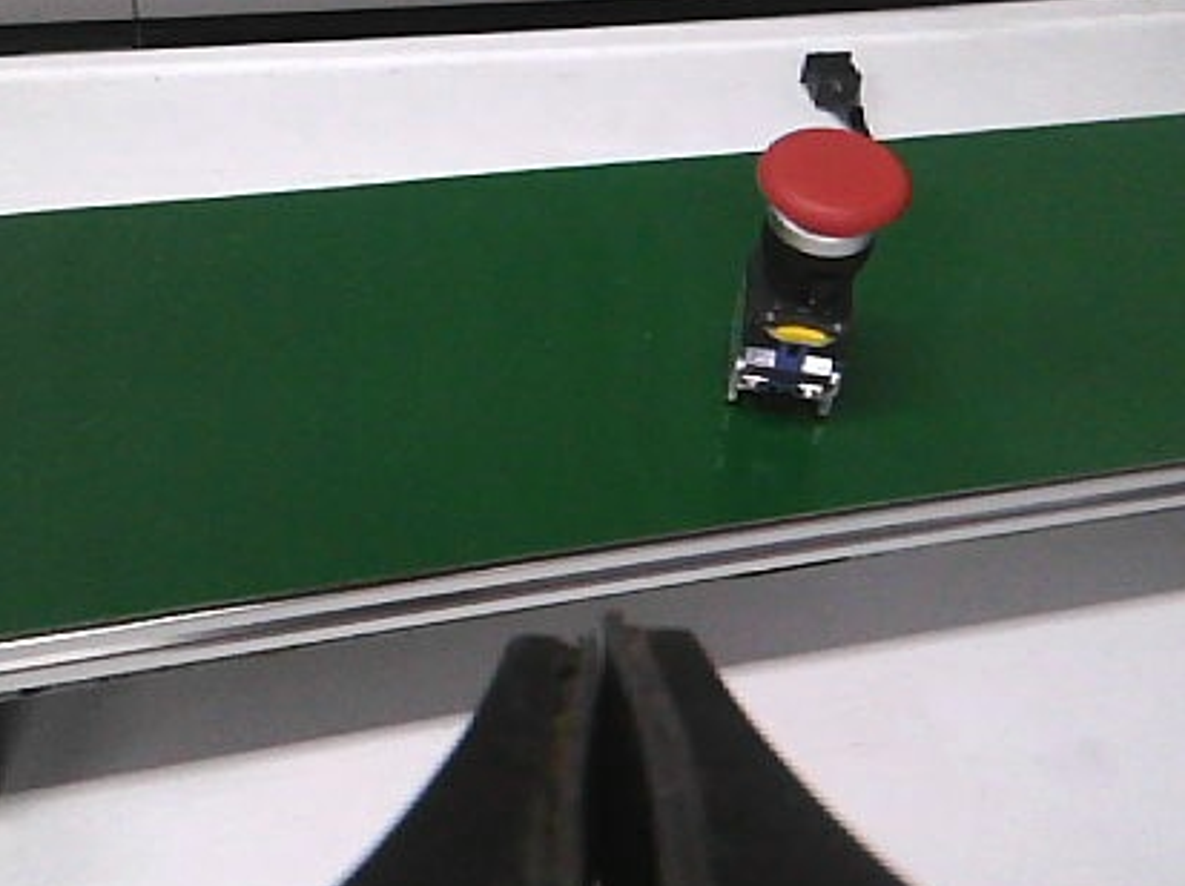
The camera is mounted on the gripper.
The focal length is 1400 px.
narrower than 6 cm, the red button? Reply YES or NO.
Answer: YES
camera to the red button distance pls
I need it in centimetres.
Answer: 34
